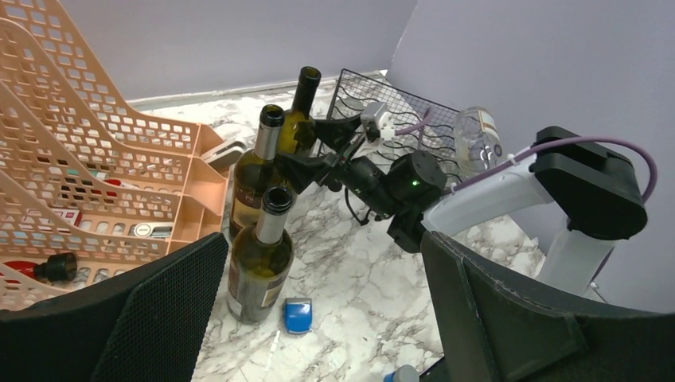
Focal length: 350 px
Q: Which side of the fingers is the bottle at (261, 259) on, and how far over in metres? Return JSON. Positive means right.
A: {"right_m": -0.081}
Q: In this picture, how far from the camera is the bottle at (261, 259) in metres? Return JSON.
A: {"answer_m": 0.385}
